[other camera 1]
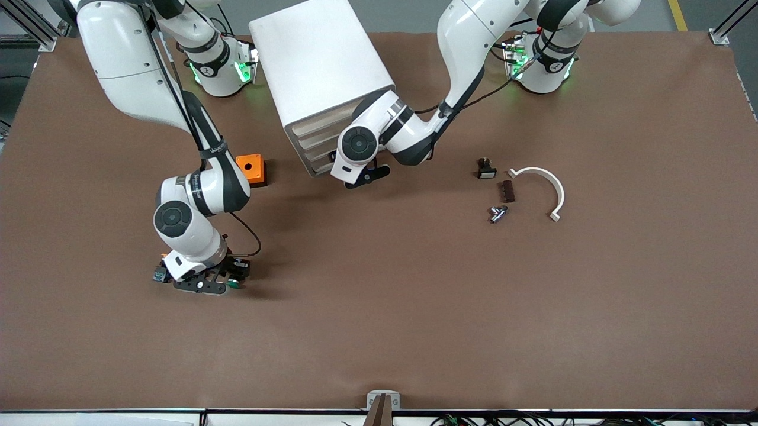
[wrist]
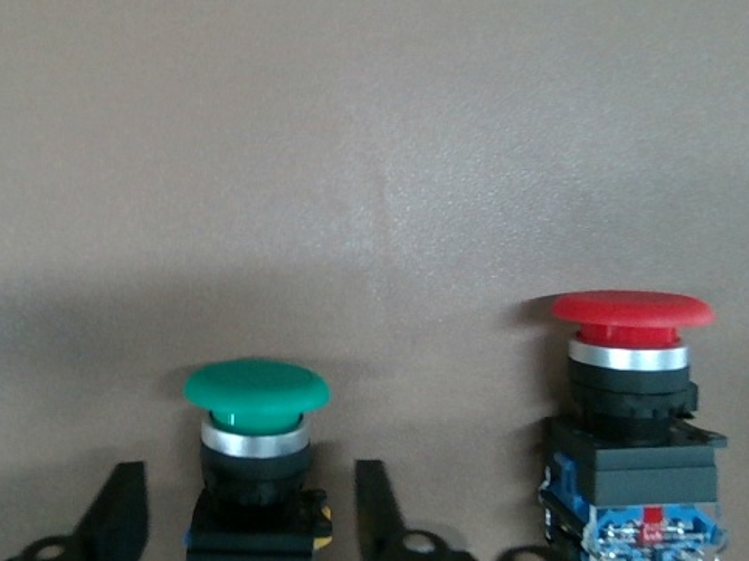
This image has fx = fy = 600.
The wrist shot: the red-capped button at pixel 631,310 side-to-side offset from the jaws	Right 10.0 cm
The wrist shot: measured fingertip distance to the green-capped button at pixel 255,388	3.0 cm
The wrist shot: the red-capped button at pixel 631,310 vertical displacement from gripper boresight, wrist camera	Up 5.0 cm
